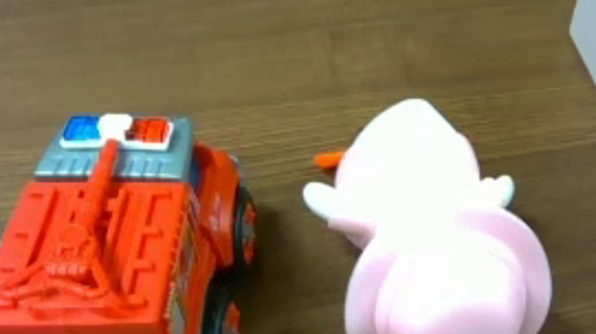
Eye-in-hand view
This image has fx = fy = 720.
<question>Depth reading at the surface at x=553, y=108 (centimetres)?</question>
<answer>about 32.4 centimetres</answer>
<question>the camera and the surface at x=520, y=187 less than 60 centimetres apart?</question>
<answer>yes</answer>
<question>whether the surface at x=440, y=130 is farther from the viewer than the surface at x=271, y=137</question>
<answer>no</answer>
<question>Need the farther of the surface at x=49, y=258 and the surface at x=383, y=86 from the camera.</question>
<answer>the surface at x=383, y=86</answer>
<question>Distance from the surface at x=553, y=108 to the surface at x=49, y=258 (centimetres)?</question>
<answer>about 22.9 centimetres</answer>
